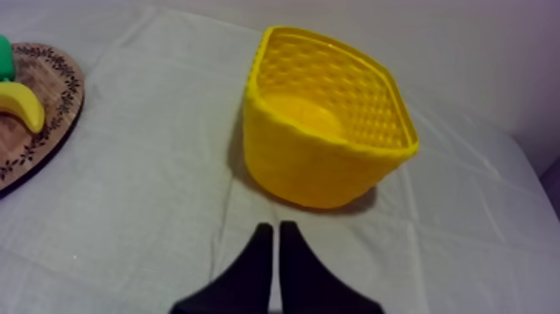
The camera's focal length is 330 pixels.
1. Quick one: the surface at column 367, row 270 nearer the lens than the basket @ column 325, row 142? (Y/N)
N
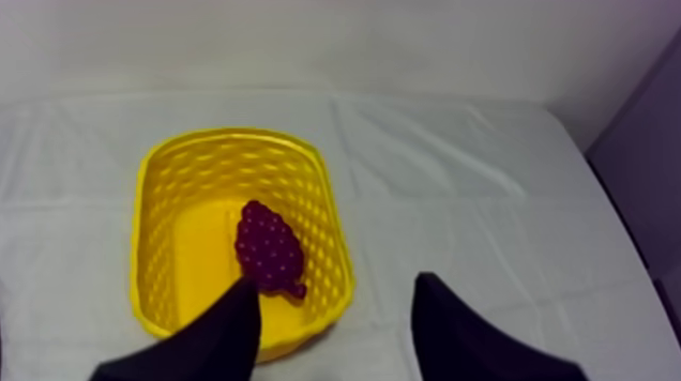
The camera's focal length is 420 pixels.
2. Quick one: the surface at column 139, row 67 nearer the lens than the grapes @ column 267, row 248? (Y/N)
N
